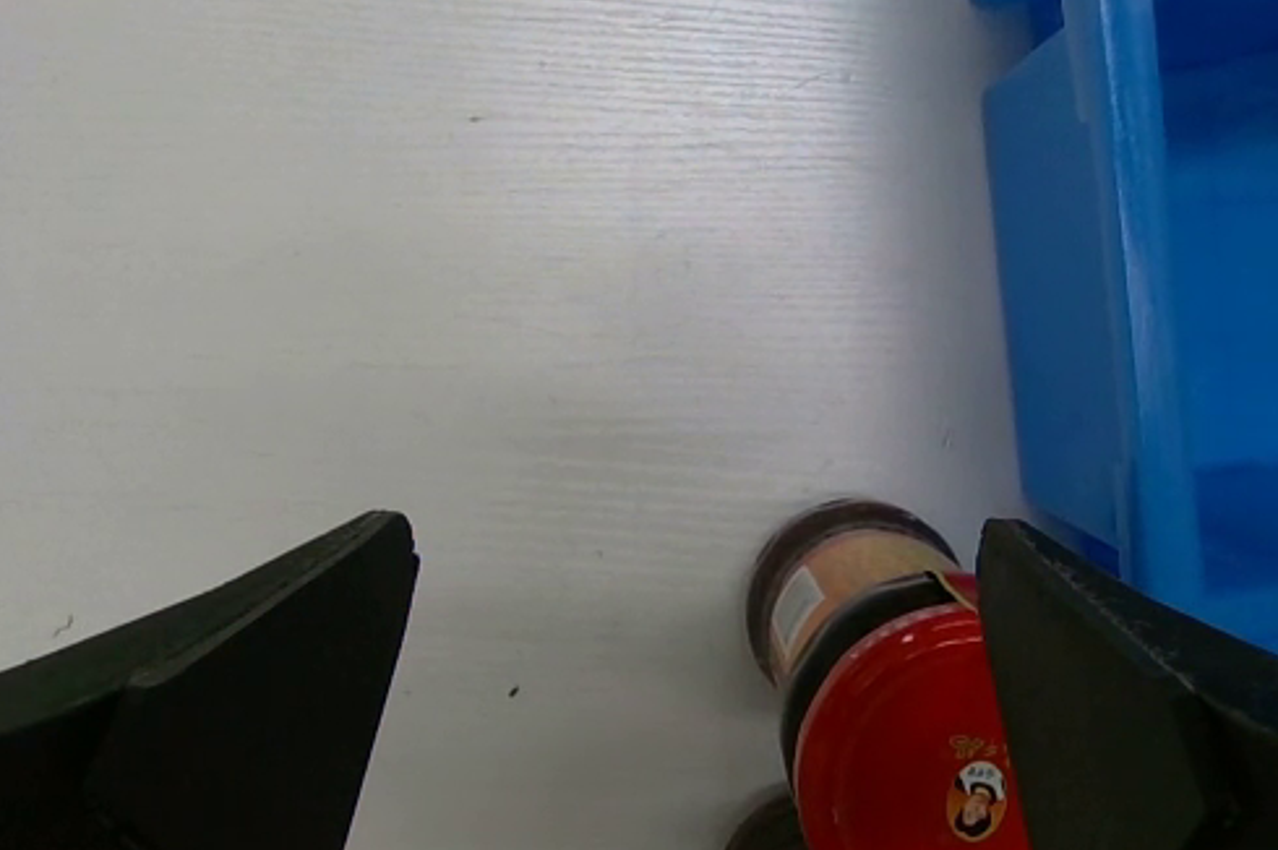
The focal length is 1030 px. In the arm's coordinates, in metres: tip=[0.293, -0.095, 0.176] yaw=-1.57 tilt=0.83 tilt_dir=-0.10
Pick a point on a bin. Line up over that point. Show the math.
Bin: pixel (1268, 311)
Going straight down, the gripper lands at: (658, 447)
Error right in the image ≈ 0.192 m
Error up in the image ≈ 0.042 m
Image right, in the arm's axes = (cos(yaw), sin(yaw)) = (cos(-1.57), sin(-1.57)) = (0.001, -1.000)
Image up, in the arm's axes = (-sin(yaw), cos(yaw)) = (1.000, 0.001)
Move = error right * image right + error up * image up = 0.192 * (0.001, -1.000) + 0.042 * (1.000, 0.001) = (0.042, -0.192) m
New position = tip + move = (0.293, -0.095) + (0.042, -0.192) = (0.335, -0.287) m
Length of the move = sqrt(0.042^2 + (-0.192)^2) = 0.197 m
Lined up to begin with (within 0.02 m)? 0.197 >= 0.02, so no
